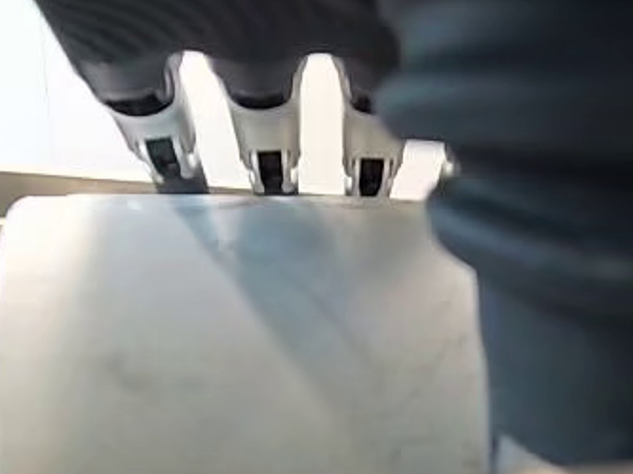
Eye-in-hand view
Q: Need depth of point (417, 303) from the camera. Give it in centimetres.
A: 9.6cm
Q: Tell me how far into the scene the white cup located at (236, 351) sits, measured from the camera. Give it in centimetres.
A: 8.8cm
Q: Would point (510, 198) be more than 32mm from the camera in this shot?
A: yes
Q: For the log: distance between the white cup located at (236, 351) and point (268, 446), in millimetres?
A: 15mm
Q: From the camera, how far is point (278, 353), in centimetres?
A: 8.9cm
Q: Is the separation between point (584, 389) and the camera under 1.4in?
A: no
